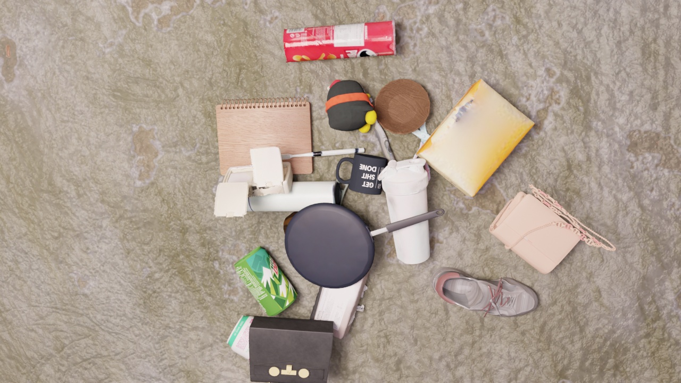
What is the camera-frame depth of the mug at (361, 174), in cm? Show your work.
Edge pixels: (335, 172), (381, 182)
True span parallel to the image plane ≈ 10.1 cm
Span in pixels = sqrt((381 - 335)^2 + (182 - 172)^2) = 47 px
Focal length ≈ 490 px
Depth = focal length * true span / span in pixels = 490 * 10.1 / 47 = 105.3 cm
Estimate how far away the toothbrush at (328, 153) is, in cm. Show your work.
Edge pixels: (281, 157), (365, 150)
True span parallel to the image plane ≈ 18.3 cm
Span in pixels = sqrt((365 - 281)^2 + (157 - 150)^2) = 84 px
Depth = focal length * true span / span in pixels = 490 * 18.3 / 84 = 106.8 cm
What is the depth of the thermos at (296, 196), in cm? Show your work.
Edge pixels: (248, 198), (340, 197)
True span parallel to the image plane ≈ 20.1 cm
Span in pixels = sqrt((340 - 248)^2 + (198 - 197)^2) = 92 px
Depth = focal length * true span / span in pixels = 490 * 20.1 / 92 = 107.1 cm
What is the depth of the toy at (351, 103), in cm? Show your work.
Edge pixels: (351, 80), (351, 131)
True span parallel to the image plane ≈ 10.7 cm
Span in pixels = 131 - 80 = 51 px
Depth = focal length * true span / span in pixels = 490 * 10.7 / 51 = 102.8 cm
